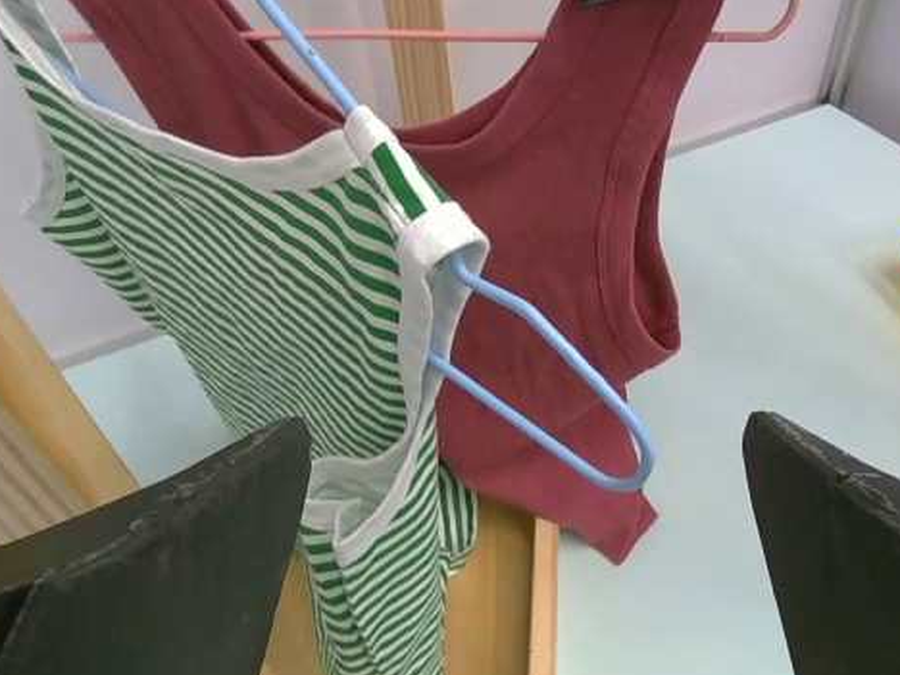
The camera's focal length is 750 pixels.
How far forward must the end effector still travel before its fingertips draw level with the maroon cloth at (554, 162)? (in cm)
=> 21.8
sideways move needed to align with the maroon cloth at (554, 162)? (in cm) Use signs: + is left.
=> -1.3
